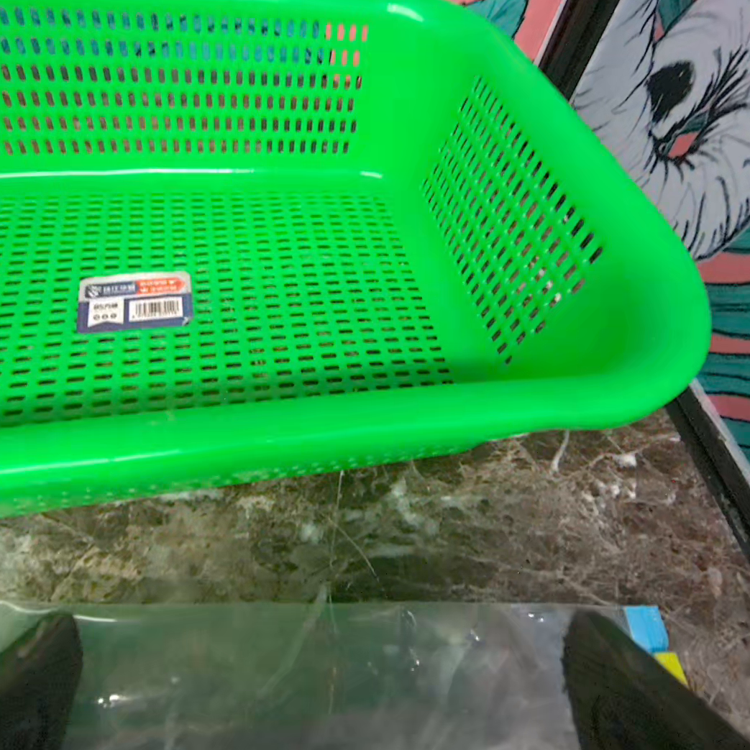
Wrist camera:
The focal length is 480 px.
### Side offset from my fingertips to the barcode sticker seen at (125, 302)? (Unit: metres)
Left 0.099 metres.

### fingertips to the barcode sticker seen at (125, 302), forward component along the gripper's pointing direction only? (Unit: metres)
About 0.166 metres.

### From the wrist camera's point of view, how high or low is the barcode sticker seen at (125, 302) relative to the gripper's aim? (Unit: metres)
Up 0.003 metres.

